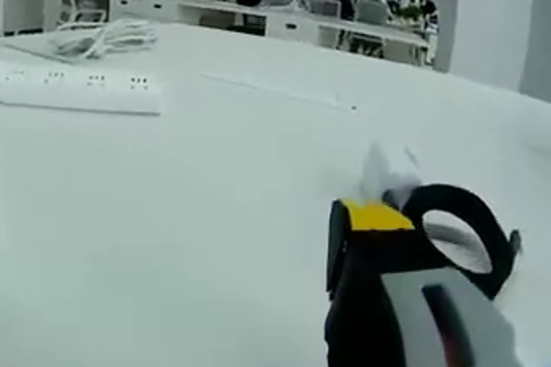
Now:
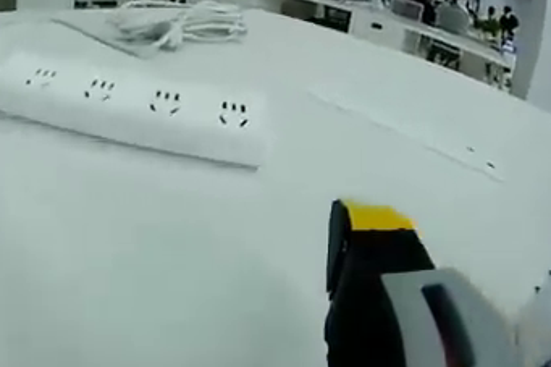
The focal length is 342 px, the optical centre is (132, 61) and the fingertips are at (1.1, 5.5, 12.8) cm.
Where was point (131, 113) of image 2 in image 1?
[74, 90]
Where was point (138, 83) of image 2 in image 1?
[77, 73]
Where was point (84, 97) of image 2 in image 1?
[45, 84]
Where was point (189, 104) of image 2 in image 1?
[110, 81]
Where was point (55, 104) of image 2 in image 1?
[26, 90]
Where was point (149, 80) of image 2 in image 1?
[85, 71]
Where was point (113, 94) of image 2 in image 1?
[63, 79]
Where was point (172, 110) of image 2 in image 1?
[100, 84]
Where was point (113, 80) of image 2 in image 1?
[63, 71]
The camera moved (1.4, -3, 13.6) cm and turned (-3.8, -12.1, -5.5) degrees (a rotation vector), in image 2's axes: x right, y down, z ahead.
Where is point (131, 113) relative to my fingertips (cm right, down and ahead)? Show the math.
Same point in image 1: (74, 90)
Lens distortion: small
Without the rotation = (74, 90) rotated by (3.8, 12.1, 5.5) degrees = (145, 65)
Parallax in y = 65 - 113 = -48 px
Pixels from centre = 65 - 61 = 4 px
Depth = (focal length * move down - pixels from centre * move ahead) / parallax = (342 * (-3) - 4 * 13.6) / (-48) = (-1026 - 54.4) / (-48) = -1080.4 / (-48) = 22.5 cm
Right of the camera = (x - centre x) * depth / focal length = (131 - 132) * 22.5 / 342 = -0.1 cm
Down from the camera = (y - centre y) * depth / focal length = (113 - 61) * 22.5 / 342 = 3.4 cm
From the fingertips = (right, down, depth) - fingertips = (-0.1, 3.4, 22.5) - (1.1, 5.5, 12.8) = (-1.2, -2.1, 9.7) cm
Would the fingertips close on that exact spot? no
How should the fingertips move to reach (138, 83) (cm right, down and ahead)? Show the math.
Same point in image 1: (77, 73)
Lens distortion: small
Without the rotation = (77, 73) rotated by (3.8, 12.1, 5.5) degrees = (150, 48)
Parallax in y = 48 - 83 = -35 px
Pixels from centre = 48 - 61 = -13 px
Depth = (focal length * move down - pixels from centre * move ahead) / parallax = (342 * (-3) - (-13) * 13.6) / (-35) = (-1026 - (-176.8)) / (-35) = -849.2 / (-35) = 24.3 cm
Right of the camera = (x - centre x) * depth / focal length = (138 - 132) * 24.3 / 342 = 0.4 cm
Down from the camera = (y - centre y) * depth / focal length = (83 - 61) * 24.3 / 342 = 1.6 cm
From the fingertips = (right, down, depth) - fingertips = (0.4, 1.6, 24.3) - (1.1, 5.5, 12.8) = (-0.7, -3.9, 11.5) cm
Would the fingertips close on that exact spot? no
